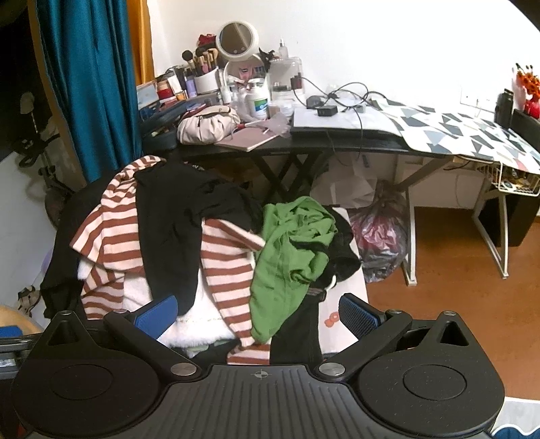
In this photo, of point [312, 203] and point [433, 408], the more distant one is point [312, 203].
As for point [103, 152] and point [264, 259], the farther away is point [103, 152].
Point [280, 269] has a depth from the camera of 554 mm.
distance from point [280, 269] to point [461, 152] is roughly 759 mm
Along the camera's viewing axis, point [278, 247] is 603 mm out.
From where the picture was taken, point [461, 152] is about 645 mm away.
